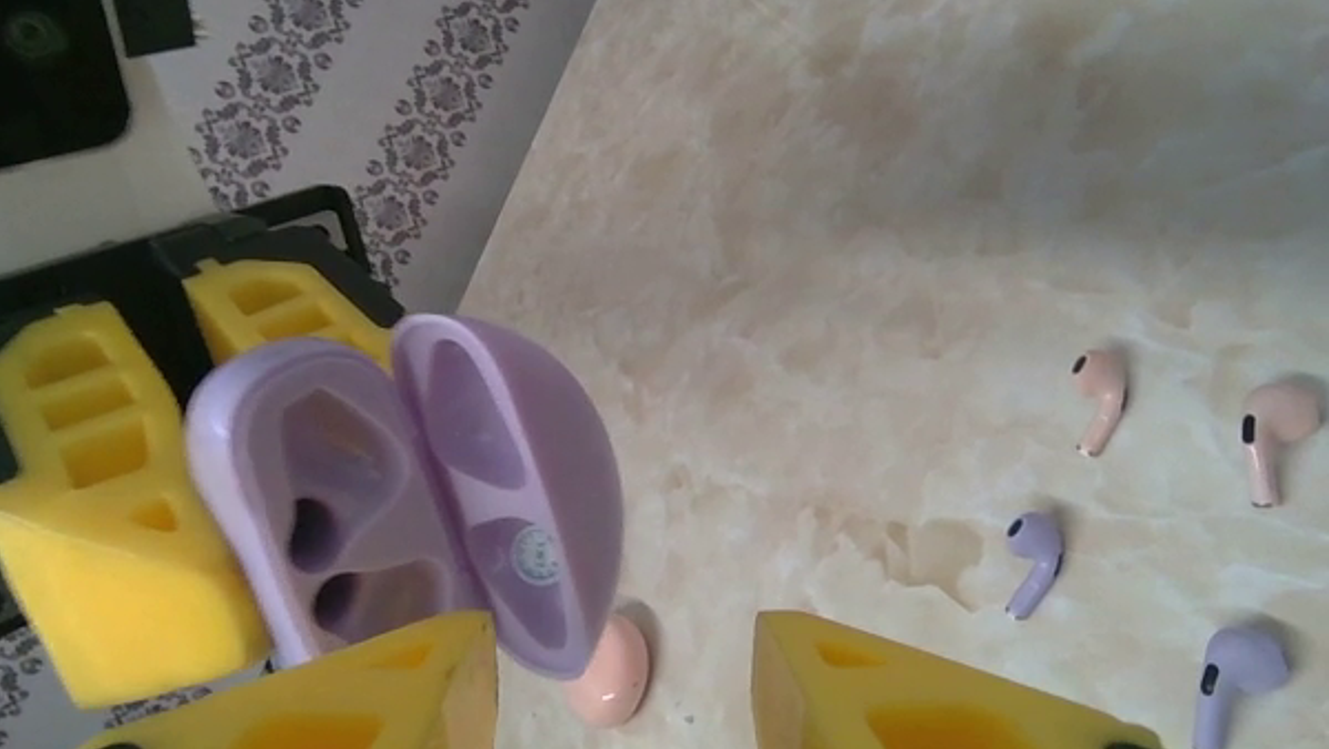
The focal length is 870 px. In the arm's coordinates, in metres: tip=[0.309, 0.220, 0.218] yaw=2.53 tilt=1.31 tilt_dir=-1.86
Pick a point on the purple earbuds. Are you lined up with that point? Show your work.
Purple earbuds: pixel (1033, 563)
Going straight down, the gripper lands: below the image
Gap right in the image: about -0.043 m
Gap up in the image: about 0.085 m
Image right, in the arm's axes = (cos(yaw), sin(yaw)) = (cos(2.53), sin(2.53)) = (-0.819, 0.574)
Image up, in the arm's axes = (-sin(yaw), cos(yaw)) = (-0.574, -0.819)
Move = gap right * image right + gap up * image up = -0.043 * (-0.819, 0.574) + 0.085 * (-0.574, -0.819) = (-0.014, -0.094) m
Target = tip + move = (0.309, 0.220) + (-0.014, -0.094) = (0.295, 0.126) m
Length of the move = sqrt((-0.014)^2 + (-0.094)^2) = 0.095 m
Lined up (within 0.02 m)? 0.095 >= 0.02, so no
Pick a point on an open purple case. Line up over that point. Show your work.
Open purple case: pixel (390, 495)
Going straight down, the gripper lands: below the image
Gap right in the image: about -0.016 m
Gap up in the image: about 0.018 m
Image right, in the arm's axes = (cos(yaw), sin(yaw)) = (cos(2.53), sin(2.53)) = (-0.819, 0.574)
Image up, in the arm's axes = (-sin(yaw), cos(yaw)) = (-0.574, -0.819)
Move = gap right * image right + gap up * image up = -0.016 * (-0.819, 0.574) + 0.018 * (-0.574, -0.819) = (0.003, -0.024) m
Target = tip + move = (0.309, 0.220) + (0.003, -0.024) = (0.312, 0.196) m
Length of the move = sqrt(0.003^2 + (-0.024)^2) = 0.024 m
Lined up before the move (within 0.02 m)? 0.024 >= 0.02, so no
